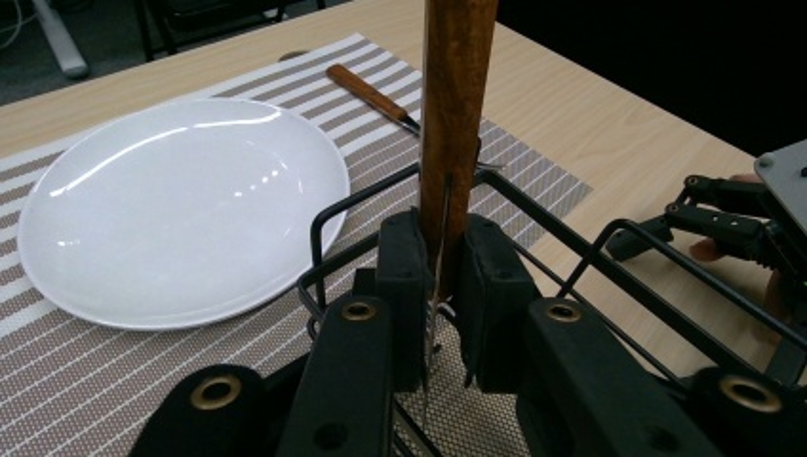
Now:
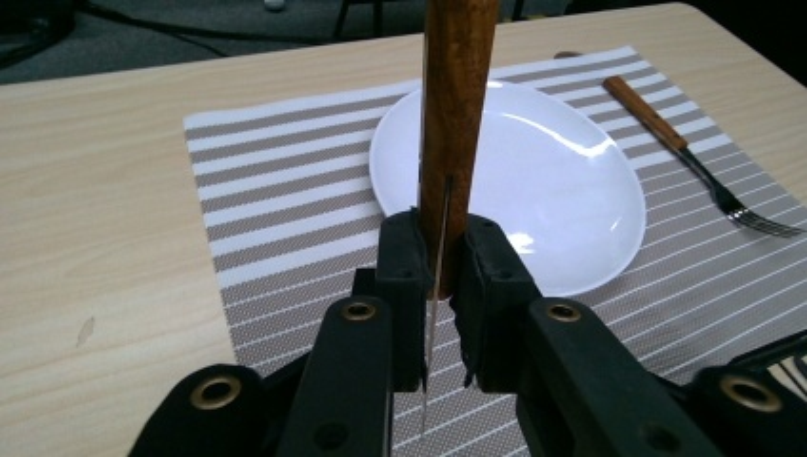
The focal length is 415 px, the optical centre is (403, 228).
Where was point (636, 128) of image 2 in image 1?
[360, 110]
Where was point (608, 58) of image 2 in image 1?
[335, 49]
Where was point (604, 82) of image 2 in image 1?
[327, 73]
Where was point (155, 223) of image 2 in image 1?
out of view
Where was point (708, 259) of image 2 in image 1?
hidden
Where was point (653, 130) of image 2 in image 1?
[376, 107]
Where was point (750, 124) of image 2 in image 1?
hidden
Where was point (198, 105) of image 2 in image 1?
out of view
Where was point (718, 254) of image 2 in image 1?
hidden
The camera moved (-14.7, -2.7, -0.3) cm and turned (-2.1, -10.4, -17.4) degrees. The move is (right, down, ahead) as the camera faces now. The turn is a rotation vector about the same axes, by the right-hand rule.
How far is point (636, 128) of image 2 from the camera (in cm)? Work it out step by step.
Same point in image 1: (360, 110)
Lens distortion: small
Without the rotation = (360, 110) rotated by (2.1, 10.4, 17.4) degrees = (475, 97)
Disparity in x = 475 - 636 = -161 px
Pixels from centre = 475 - 403 = 72 px
Depth = (focal length * move right - pixels from centre * move ahead) / disparity = (415 * (-14.7) - 72 * (-0.3)) / (-161) = (-6100.5 - (-21.6)) / (-161) = -6078.9 / (-161) = 37.8 cm
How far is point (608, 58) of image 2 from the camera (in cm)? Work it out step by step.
Same point in image 1: (335, 49)
Lens distortion: small
Without the rotation = (335, 49) rotated by (2.1, 10.4, 17.4) degrees = (469, 30)
Disparity in x = 469 - 608 = -139 px
Pixels from centre = 469 - 403 = 66 px
Depth = (focal length * move right - pixels from centre * move ahead) / disparity = (415 * (-14.7) - 66 * (-0.3)) / (-139) = (-6100.5 - (-19.8)) / (-139) = -6080.7 / (-139) = 43.7 cm
